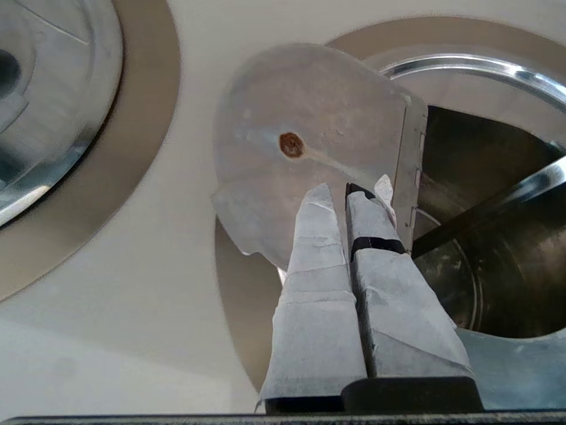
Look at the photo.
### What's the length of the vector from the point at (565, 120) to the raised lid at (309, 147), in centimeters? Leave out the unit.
18.9

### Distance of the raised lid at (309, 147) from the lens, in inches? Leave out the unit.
7.6

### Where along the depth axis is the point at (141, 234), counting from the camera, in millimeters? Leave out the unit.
232

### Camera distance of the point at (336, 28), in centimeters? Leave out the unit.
27.4

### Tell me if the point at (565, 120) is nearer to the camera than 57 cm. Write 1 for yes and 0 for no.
1

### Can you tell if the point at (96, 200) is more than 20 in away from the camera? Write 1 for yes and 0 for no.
0

